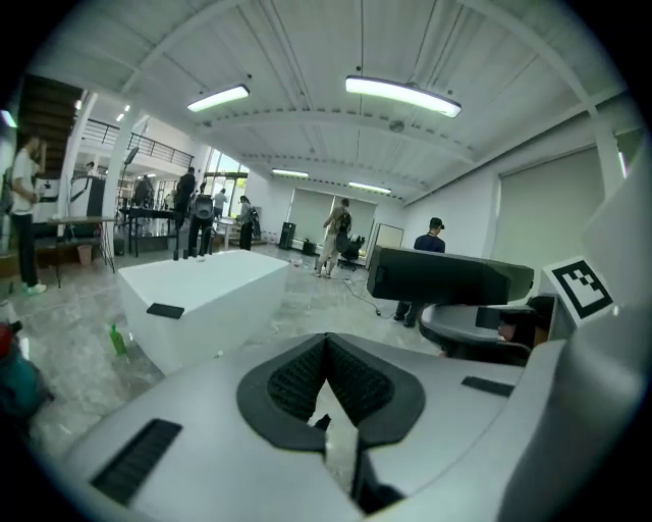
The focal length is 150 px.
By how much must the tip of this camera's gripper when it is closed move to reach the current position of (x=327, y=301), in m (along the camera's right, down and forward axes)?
(0.033, 0.614, 2.274)

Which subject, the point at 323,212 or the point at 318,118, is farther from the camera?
the point at 323,212

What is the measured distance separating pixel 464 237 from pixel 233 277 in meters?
3.281

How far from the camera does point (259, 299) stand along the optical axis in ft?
4.226

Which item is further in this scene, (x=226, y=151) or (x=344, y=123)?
(x=226, y=151)

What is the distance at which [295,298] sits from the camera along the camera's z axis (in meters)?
2.223

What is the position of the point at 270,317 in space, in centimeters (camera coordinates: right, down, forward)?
(-60.4, 65.1, 160.0)

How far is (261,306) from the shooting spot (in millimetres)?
1352

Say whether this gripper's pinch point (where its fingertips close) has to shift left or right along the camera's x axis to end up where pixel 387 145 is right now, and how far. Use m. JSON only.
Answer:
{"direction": "right", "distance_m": 1.198}

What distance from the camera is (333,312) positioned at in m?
2.059

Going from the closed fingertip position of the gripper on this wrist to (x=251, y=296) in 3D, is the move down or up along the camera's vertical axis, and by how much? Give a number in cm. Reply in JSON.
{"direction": "down", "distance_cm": 24.3}

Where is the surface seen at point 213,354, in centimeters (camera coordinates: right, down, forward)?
(-71.6, 61.3, 77.1)

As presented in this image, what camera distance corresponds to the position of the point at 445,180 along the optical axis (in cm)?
264.6

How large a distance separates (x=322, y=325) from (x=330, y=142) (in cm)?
345.0

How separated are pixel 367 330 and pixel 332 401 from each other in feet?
3.511

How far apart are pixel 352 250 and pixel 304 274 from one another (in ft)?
8.126

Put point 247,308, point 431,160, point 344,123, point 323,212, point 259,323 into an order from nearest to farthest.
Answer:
point 247,308 < point 259,323 < point 344,123 < point 431,160 < point 323,212

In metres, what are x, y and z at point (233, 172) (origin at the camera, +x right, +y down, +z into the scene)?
(-3.208, -3.045, 4.568)

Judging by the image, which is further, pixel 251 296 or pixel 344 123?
pixel 344 123

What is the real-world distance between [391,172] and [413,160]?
900 mm

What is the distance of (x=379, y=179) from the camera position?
3.731 meters

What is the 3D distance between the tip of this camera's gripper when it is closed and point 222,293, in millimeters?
965

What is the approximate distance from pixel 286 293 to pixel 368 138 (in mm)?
3128

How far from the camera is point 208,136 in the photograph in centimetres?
246.7

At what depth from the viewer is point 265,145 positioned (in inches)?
127.71

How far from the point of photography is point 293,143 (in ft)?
10.048

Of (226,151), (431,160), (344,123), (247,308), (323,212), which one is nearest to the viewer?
(247,308)
